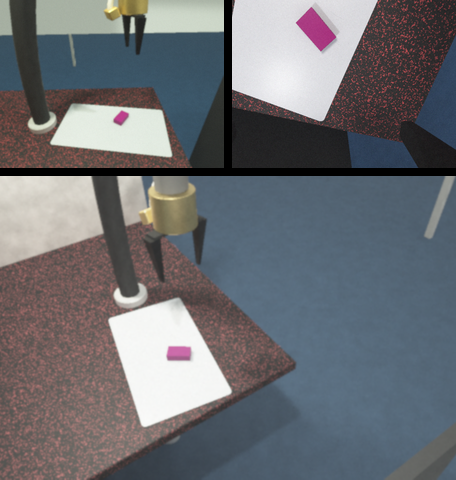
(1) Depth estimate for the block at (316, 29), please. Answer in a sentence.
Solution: The camera is separated from the block at (316, 29) by 309 mm.
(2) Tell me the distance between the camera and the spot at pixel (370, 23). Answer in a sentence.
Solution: The camera sees the spot at pixel (370, 23) at a depth of 331 mm.
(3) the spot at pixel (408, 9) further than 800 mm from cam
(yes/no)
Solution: No.
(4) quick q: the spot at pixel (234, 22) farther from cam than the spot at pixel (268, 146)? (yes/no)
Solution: No.
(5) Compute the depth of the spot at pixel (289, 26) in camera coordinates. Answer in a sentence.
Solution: From the viewpoint of this photo, the spot at pixel (289, 26) is 322 mm away.
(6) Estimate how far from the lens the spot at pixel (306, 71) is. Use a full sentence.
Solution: The camera's distance to the spot at pixel (306, 71) comes out to 346 mm.
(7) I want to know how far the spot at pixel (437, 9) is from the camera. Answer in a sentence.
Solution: The range from the camera to the spot at pixel (437, 9) is 331 mm.
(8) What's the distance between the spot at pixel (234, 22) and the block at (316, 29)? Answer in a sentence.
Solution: Measured point to point, the spot at pixel (234, 22) and the block at (316, 29) are 133 mm apart.
